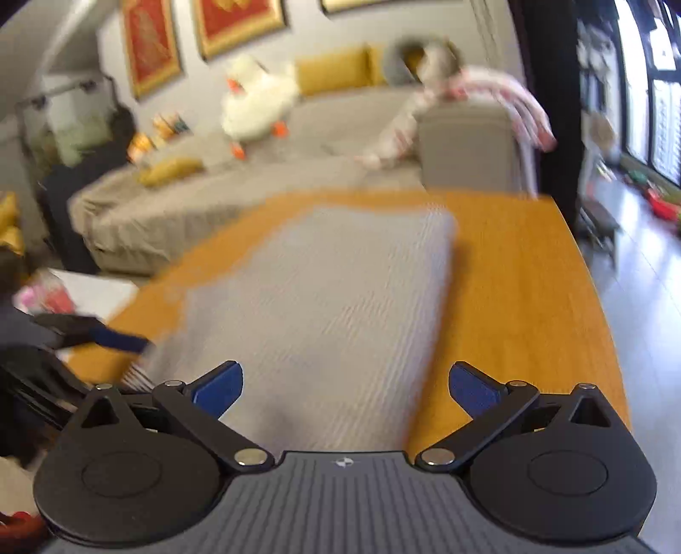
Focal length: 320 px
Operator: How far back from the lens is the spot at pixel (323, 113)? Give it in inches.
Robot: ~52.7 in
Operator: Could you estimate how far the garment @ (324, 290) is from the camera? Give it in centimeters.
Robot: ~23.9 cm
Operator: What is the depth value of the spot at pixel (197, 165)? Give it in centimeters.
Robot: ~166.8 cm
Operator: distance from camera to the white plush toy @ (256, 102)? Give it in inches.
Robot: ~56.6 in
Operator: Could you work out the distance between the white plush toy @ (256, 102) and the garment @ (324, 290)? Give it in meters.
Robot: ~1.623 m
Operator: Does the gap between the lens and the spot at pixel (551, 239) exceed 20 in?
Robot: no
